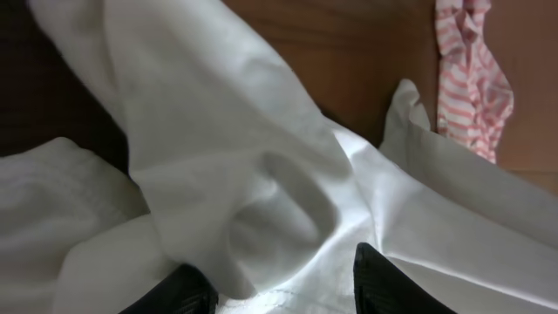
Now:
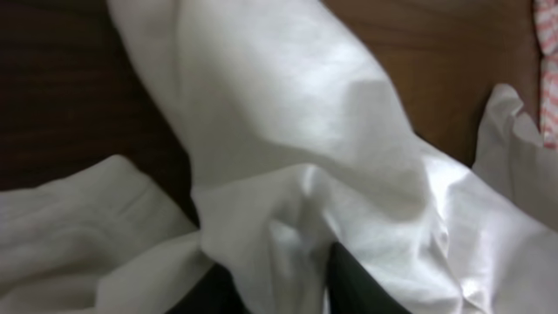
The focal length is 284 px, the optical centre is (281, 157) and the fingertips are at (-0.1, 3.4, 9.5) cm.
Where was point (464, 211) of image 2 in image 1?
[363, 175]
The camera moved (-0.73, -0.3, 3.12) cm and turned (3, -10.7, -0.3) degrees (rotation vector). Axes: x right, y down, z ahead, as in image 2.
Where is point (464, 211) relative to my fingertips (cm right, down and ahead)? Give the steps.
Same point in image 1: (363, 175)
Lens distortion: small
Without the rotation = (363, 175) rotated by (-3, 10.7, 0.3) degrees = (425, 193)
Shift in x = 425 - 464 = -39 px
Pixels from centre = 425 - 281 = 144 px
Depth = (focal length × move right - pixels from centre × move ahead) / shift = (284 × (-0.73) - 144 × 3.12) / (-39) = (-207.32 - 449.28) / (-39) = -656.6 / (-39) = 16.8 cm
Right of the camera ≈ 11.0 cm
Down from the camera ≈ 3.2 cm
Offset = (right, down, depth) - fingertips = (11.0, 3.2, 16.8) - (-0.1, 3.4, 9.5) = (11.1, -0.2, 7.3) cm
Between the fingers? no
